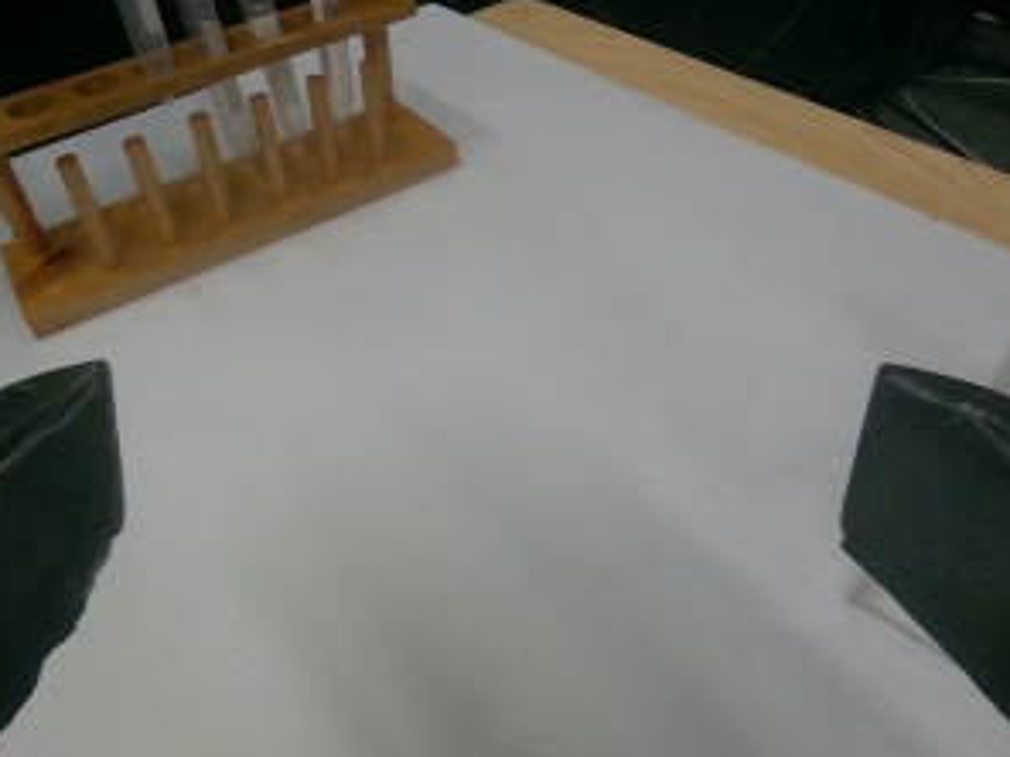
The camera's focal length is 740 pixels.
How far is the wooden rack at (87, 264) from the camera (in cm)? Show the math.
Real size ≈ 19.8 cm
Edge pixels: (7, 223), (389, 95)
Size in the image = √((389 - 7)² + (223 - 95)²) = 403 px
Depth = focal length × real size / size in the image = 740 × 19.8 / 403 = 36.4 cm
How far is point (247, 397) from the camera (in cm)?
31.2
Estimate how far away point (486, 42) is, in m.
0.537
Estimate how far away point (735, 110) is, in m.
0.479
